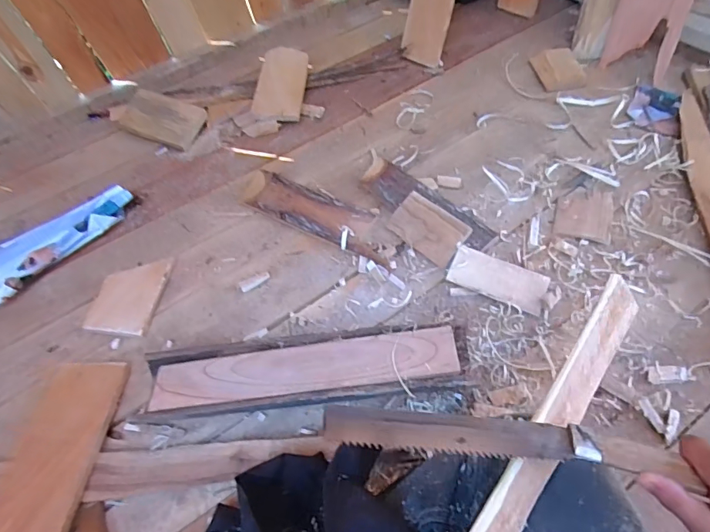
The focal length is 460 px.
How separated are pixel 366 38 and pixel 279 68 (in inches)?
10.68

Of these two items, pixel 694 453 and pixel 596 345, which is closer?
pixel 694 453

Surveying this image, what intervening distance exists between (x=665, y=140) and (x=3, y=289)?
1138 mm

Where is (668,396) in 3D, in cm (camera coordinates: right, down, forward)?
(39.3, 16.3, 57.2)

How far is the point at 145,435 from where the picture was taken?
2.003ft

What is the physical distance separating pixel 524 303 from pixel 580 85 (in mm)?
555

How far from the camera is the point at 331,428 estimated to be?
0.321m

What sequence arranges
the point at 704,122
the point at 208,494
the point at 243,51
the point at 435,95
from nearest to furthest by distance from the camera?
the point at 208,494 < the point at 704,122 < the point at 435,95 < the point at 243,51

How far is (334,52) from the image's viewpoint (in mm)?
1088

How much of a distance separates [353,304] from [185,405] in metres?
0.263

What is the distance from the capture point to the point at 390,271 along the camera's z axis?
709mm

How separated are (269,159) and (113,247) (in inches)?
12.42

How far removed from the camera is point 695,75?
908 millimetres

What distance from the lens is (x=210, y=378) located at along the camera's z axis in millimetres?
577

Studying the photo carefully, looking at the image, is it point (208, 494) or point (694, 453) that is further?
point (208, 494)

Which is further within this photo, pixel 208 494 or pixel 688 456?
pixel 208 494

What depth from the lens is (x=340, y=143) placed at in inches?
35.33

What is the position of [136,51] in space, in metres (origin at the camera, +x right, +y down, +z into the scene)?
(-0.471, -0.462, 0.989)

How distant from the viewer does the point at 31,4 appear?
0.849m

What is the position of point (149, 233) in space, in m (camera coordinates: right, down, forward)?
(-0.356, -0.057, 0.798)

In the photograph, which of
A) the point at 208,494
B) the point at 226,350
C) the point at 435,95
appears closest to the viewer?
the point at 208,494

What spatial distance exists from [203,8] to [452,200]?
0.728 m

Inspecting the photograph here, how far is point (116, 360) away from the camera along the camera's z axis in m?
0.665
